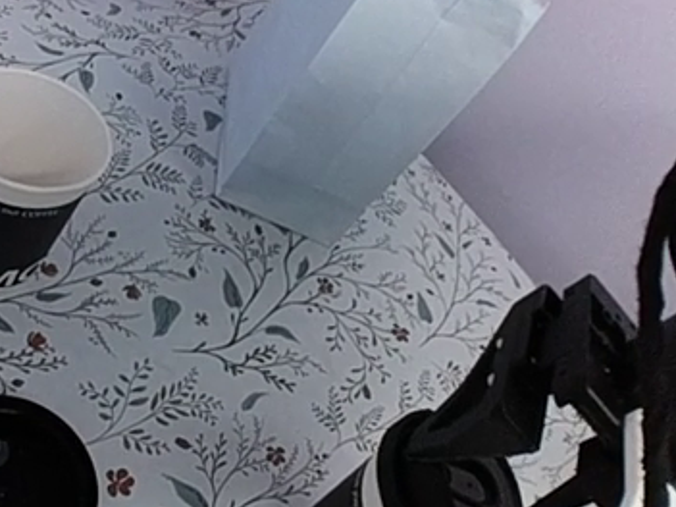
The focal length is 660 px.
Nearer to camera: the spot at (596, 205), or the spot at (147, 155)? The spot at (147, 155).
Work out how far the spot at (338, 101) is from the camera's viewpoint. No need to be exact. 45 cm.
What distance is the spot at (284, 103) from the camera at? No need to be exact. 45 cm.
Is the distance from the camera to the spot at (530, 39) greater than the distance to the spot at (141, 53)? Yes.
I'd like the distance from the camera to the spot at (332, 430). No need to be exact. 43 cm.
